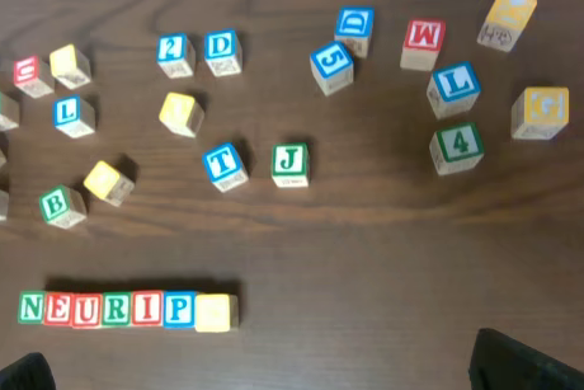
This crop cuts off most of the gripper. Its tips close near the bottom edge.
Please say whether the green-faced block at (116, 299) lies to the right of the robot's hand. Answer yes or no. no
Relative to my gripper, is the yellow-lettered cube at (217, 305) on the left or the right? I'm going with left.
After a 0.2 m push forward along its pointing axis, is the end effector still shy of the green-faced block at (116, 299)? Answer yes or no. yes
